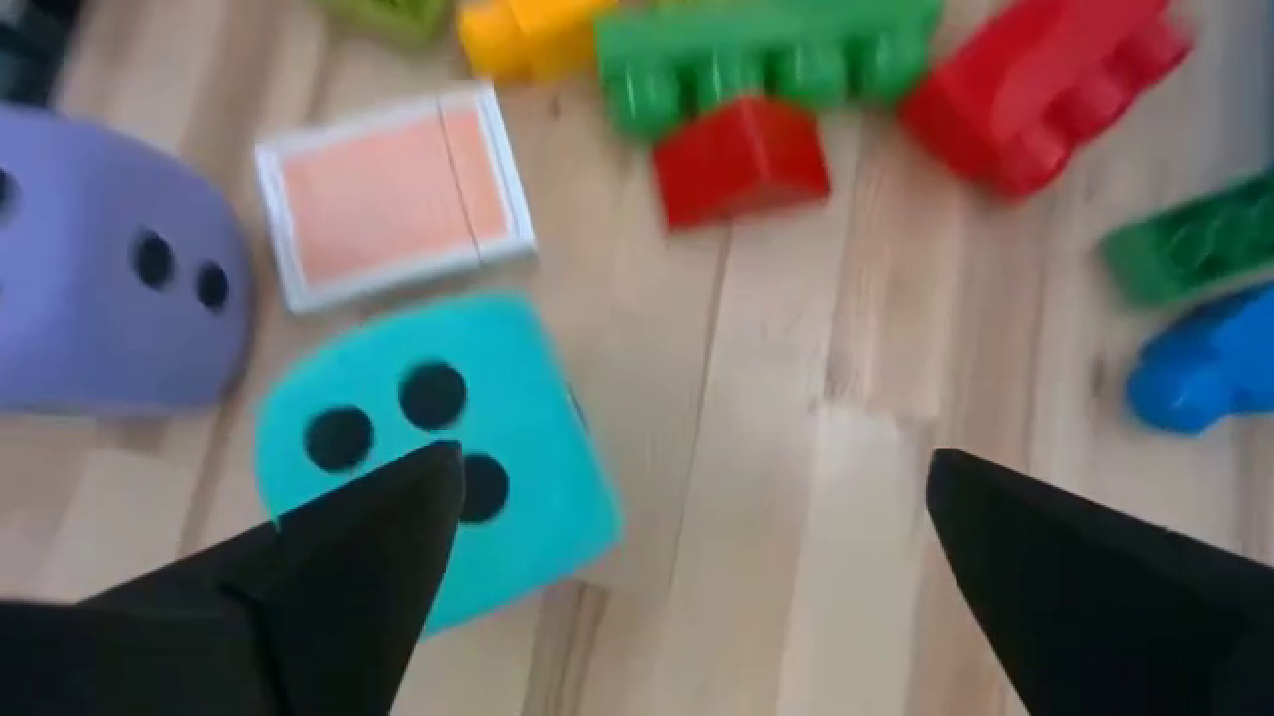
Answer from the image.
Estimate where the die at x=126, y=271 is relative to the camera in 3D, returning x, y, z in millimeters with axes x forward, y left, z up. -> (181, 145, 25)
